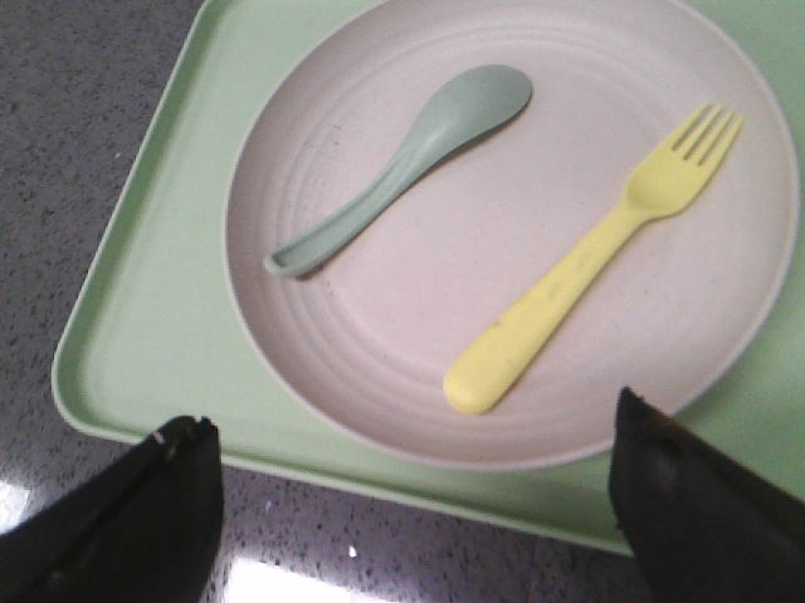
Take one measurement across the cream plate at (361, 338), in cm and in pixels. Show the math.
Physical size ≈ 21.8 cm
Opposite edges: (225, 234), (794, 234)
Size in the image = 794 − 225 = 569 px
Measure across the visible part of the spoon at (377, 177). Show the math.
Physical size ≈ 14.7 cm
Opposite edges: (265, 264), (518, 71)
Size in the image = √((518 − 265)² + (264 − 71)²) = 318 px
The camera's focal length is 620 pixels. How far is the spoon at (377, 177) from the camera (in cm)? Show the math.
Distance = focal length × physical size / size in the image = 620 × 14.7 / 318 = 28.7 cm
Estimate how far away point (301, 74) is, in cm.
29.9
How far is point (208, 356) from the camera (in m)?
0.284
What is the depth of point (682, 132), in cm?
25.9
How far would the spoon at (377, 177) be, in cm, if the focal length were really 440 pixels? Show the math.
Distance = focal length × physical size / size in the image = 440 × 14.7 / 318 = 20.3 cm
